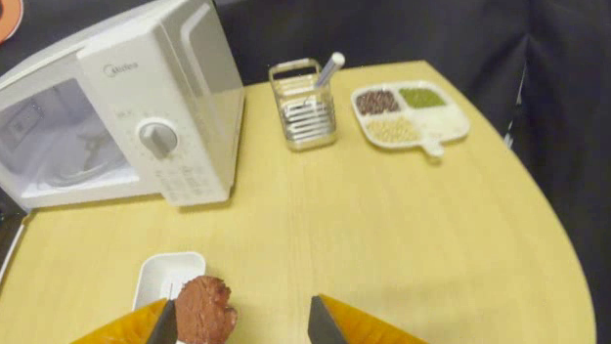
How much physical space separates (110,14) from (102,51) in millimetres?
504

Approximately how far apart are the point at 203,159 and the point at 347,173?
0.591ft

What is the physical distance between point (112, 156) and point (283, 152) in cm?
26.4

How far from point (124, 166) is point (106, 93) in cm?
18.7

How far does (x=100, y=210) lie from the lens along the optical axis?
0.392 metres

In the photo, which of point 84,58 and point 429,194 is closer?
point 84,58

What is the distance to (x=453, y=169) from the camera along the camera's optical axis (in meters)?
0.377

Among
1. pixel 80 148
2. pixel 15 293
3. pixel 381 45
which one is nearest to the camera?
pixel 15 293

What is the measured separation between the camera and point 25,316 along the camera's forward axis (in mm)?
249

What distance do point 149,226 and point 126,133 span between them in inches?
6.07

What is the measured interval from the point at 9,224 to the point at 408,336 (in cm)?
58.1

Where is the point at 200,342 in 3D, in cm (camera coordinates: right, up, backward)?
(-6.3, -13.0, -17.2)

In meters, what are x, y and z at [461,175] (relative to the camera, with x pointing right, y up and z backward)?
(0.202, -0.003, -0.368)

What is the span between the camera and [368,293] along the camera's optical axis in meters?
0.275

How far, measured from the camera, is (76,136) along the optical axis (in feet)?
1.618

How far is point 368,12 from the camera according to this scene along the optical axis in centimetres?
61.3

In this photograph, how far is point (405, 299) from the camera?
26.5cm

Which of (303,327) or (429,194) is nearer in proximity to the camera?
(303,327)

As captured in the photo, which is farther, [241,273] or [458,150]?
[458,150]

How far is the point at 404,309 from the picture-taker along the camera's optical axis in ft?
0.843

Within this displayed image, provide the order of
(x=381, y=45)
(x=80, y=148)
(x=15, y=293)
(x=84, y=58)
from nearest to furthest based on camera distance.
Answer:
(x=84, y=58), (x=15, y=293), (x=80, y=148), (x=381, y=45)

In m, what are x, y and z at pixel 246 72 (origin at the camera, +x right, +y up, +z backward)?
(-0.128, 0.265, -0.695)

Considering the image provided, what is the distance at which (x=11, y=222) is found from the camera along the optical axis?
34.9 centimetres
